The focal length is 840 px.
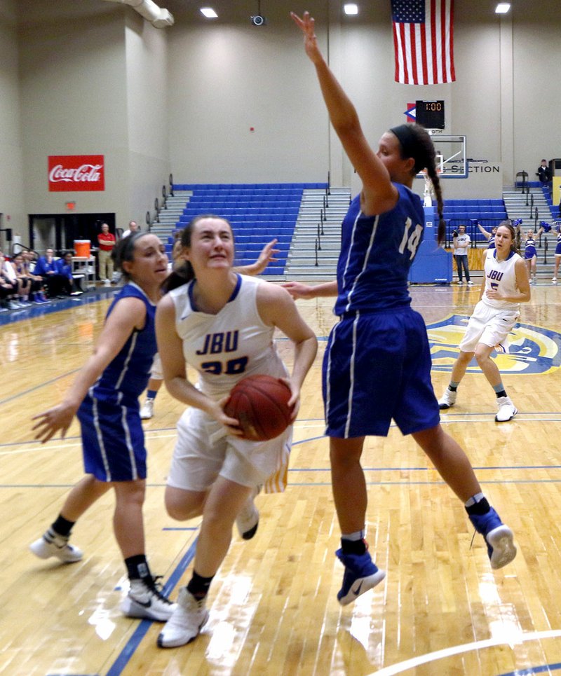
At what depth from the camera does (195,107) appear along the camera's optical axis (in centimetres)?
2698

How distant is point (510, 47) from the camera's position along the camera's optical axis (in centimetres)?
2695

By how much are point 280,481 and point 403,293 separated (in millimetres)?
813

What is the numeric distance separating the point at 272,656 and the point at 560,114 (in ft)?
89.5

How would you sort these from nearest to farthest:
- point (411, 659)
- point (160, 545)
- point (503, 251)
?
point (411, 659) < point (160, 545) < point (503, 251)

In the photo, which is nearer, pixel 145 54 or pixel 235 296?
pixel 235 296

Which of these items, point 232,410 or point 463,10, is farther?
point 463,10

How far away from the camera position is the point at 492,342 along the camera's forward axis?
6.38 meters

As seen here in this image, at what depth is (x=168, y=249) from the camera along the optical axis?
23672mm

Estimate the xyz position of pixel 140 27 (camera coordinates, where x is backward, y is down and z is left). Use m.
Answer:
(-24.20, -8.97, 4.04)

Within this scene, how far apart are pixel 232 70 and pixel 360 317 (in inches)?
998

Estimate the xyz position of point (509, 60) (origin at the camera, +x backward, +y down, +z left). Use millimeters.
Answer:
(-26938, -8920, -7355)

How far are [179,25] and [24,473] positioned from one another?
24359mm

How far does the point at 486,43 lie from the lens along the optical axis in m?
26.9

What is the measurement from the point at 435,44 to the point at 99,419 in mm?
22968

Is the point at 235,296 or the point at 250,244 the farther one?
the point at 250,244

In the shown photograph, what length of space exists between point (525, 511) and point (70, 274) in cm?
1487

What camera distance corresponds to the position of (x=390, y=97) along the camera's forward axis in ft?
86.9

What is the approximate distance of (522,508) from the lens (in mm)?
4184

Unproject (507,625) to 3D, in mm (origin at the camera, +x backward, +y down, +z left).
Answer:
(-2881, 988, -779)

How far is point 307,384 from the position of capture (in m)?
8.07

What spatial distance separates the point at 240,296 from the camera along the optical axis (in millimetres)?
2855

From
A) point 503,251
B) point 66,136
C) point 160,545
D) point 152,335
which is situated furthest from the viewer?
point 66,136
